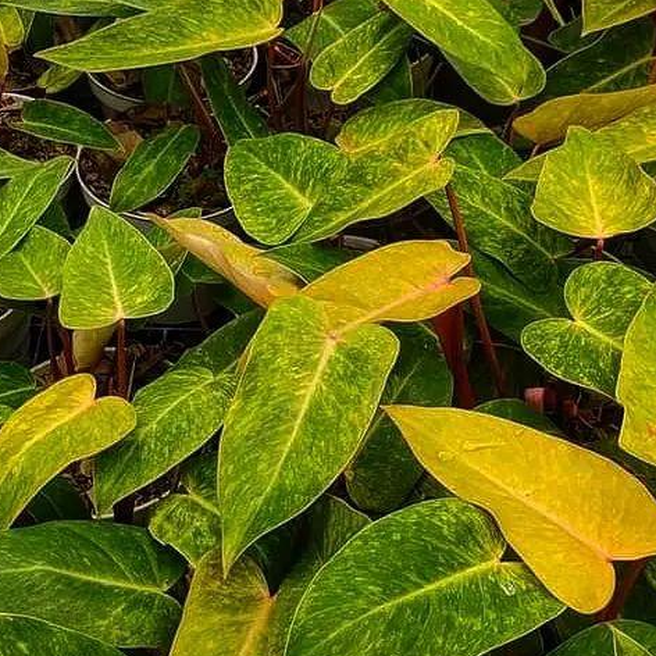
the yellow leaf located at <542, 496> distance from viewpoint (centimeters): 110.4
